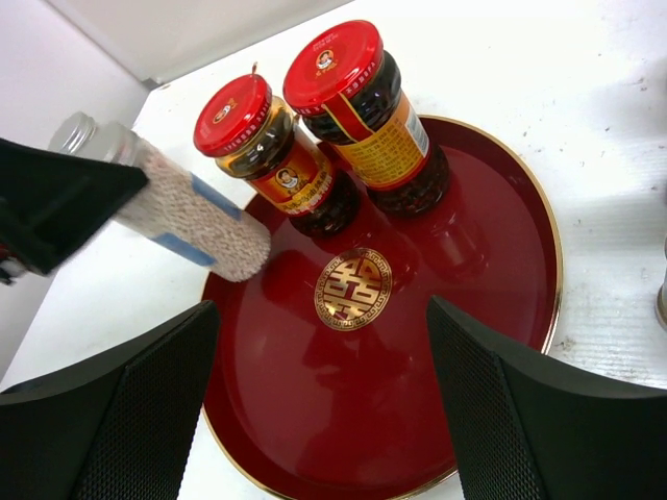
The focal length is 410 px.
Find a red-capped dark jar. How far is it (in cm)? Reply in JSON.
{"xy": [344, 78], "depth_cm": 22.0}
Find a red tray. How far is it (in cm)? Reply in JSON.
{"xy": [323, 406], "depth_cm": 29.4}
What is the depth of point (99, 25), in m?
0.727
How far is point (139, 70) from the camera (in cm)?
81.2
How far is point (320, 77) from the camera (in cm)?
23.3
